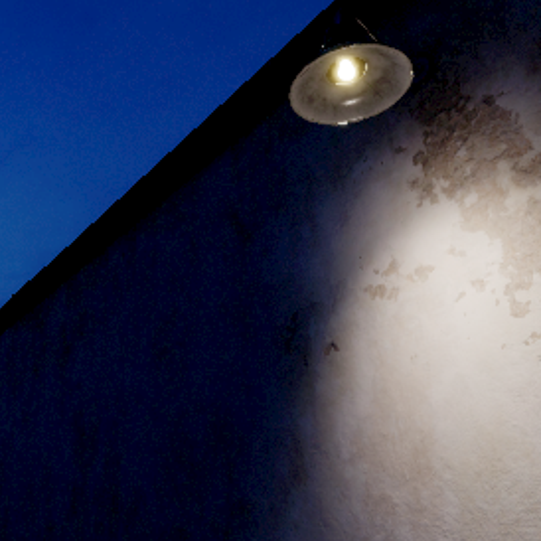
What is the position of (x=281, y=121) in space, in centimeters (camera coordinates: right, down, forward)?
(4, -85, 368)

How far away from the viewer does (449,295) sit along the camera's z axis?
104 inches

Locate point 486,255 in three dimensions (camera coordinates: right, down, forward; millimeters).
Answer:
(787, -54, 2566)

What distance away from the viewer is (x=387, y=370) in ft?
9.15

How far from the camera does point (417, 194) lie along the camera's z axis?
2.86m

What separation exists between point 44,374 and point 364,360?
12.4ft

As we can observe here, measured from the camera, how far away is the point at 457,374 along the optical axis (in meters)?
2.55

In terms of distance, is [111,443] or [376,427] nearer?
[376,427]

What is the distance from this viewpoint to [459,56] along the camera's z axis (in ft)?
9.35

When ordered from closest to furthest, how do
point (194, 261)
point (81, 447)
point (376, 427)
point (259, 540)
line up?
point (376, 427) < point (259, 540) < point (194, 261) < point (81, 447)

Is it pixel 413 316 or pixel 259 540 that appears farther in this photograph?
pixel 259 540

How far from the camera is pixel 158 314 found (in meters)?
4.29

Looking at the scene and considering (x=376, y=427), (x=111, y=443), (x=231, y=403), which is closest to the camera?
(x=376, y=427)

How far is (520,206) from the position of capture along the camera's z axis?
2508 mm

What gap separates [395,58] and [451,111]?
45cm

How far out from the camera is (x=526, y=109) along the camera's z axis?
101 inches

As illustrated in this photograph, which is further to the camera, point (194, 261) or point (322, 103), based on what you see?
point (194, 261)

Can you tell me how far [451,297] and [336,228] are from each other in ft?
2.40

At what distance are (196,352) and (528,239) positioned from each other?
205 centimetres

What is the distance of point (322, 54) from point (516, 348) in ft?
4.11

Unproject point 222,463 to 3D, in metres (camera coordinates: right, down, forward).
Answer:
(-0.28, 1.06, 3.47)

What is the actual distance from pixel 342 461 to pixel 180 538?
1.33 metres

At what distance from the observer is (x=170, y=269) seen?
4.29 metres
